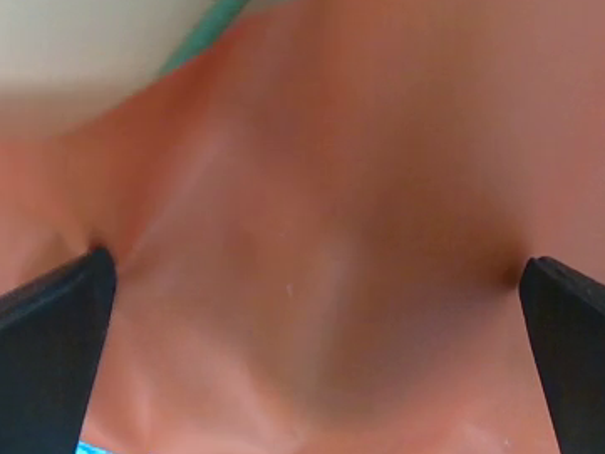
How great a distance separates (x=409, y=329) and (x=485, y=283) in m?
0.02

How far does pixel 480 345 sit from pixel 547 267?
0.03 metres

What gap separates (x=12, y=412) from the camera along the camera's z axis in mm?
107

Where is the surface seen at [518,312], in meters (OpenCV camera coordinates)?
(0.053, 0.021, 0.160)

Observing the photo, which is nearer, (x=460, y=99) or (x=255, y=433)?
(x=460, y=99)

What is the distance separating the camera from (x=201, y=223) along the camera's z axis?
0.483ft

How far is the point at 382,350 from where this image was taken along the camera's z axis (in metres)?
0.16

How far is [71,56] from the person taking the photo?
13.6 centimetres

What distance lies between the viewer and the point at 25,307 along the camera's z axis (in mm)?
112

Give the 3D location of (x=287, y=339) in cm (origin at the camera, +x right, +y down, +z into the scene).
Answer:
(-0.3, 2.6, 15.8)

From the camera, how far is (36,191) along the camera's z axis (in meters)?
0.14

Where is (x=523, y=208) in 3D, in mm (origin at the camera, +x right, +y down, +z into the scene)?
(51, -4, 150)

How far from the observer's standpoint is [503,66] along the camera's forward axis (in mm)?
138

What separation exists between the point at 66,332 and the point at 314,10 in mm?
79

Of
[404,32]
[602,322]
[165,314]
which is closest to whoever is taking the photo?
[602,322]

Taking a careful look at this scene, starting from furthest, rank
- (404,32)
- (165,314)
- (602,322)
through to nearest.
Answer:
(165,314), (404,32), (602,322)

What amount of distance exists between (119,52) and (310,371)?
0.281 ft

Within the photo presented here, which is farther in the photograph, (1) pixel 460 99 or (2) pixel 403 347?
(2) pixel 403 347

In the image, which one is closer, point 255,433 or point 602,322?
point 602,322

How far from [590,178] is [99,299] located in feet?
0.37

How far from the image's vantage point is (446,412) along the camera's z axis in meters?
0.17

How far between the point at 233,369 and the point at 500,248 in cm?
7.0

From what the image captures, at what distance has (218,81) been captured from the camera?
5.37 inches
